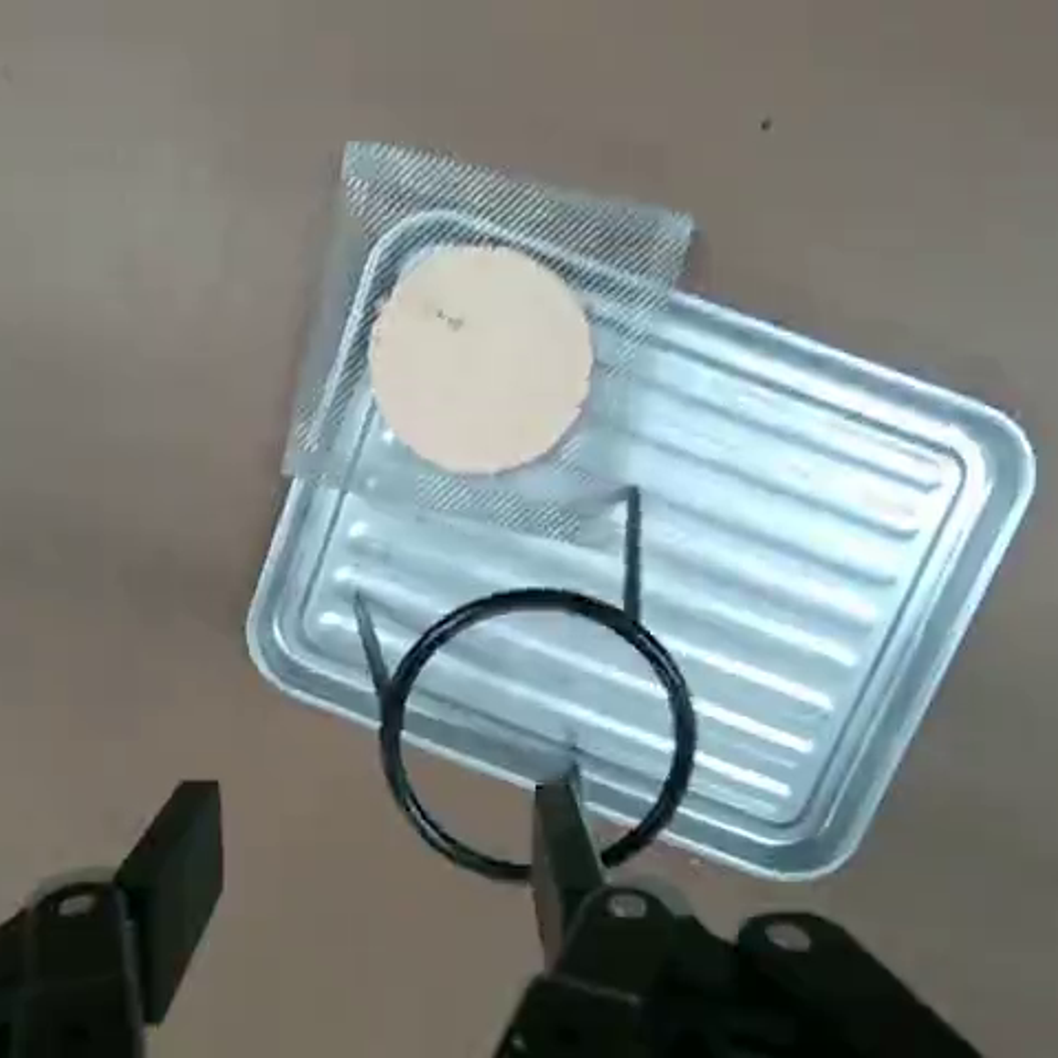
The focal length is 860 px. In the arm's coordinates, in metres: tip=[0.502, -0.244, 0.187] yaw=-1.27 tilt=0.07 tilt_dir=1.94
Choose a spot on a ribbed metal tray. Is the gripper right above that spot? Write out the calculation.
Ribbed metal tray: pixel (834, 501)
Going straight down, the gripper lands at: (417, 696)
Offset right in the picture: about 0.149 m
Offset up in the picture: about 0.042 m
Picture right, in the arm's axes = (cos(yaw), sin(yaw)) = (cos(-1.27), sin(-1.27)) = (0.296, -0.955)
Picture up, in the arm's axes = (-sin(yaw), cos(yaw)) = (0.955, 0.296)
Move = offset right * picture right + offset up * picture up = 0.149 * (0.296, -0.955) + 0.042 * (0.955, 0.296) = (0.084, -0.130) m
New position = tip + move = (0.502, -0.244) + (0.084, -0.130) = (0.586, -0.374) m
Length of the move = sqrt(0.084^2 + (-0.130)^2) = 0.155 m
Lined up (within 0.02 m)? 0.155 >= 0.02, so no
